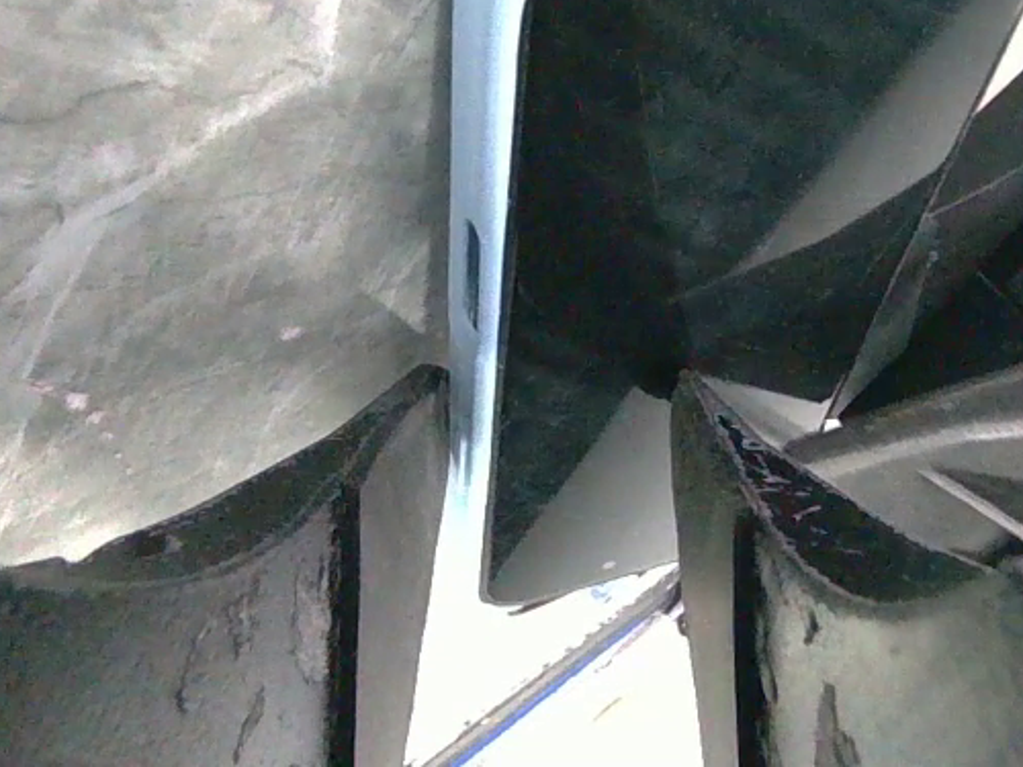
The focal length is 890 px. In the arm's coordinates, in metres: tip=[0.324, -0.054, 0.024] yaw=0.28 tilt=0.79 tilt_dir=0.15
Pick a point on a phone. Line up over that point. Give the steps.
Phone: at (753, 39)
Going straight down, the gripper lands at: (561, 385)
Gap right in the image: about 0.032 m
Gap up in the image: about 0.058 m
Image right, in the arm's axes = (cos(yaw), sin(yaw)) = (cos(0.28), sin(0.28)) = (0.961, 0.276)
Image up, in the arm's axes = (-sin(yaw), cos(yaw)) = (-0.276, 0.961)
Move = gap right * image right + gap up * image up = 0.032 * (0.961, 0.276) + 0.058 * (-0.276, 0.961) = (0.015, 0.065) m
Target = tip + move = (0.324, -0.054) + (0.015, 0.065) = (0.339, 0.011) m
Length of the move = sqrt(0.015^2 + 0.065^2) = 0.067 m
Lined up before moving (within 0.02 m)? 0.067 >= 0.02, so no
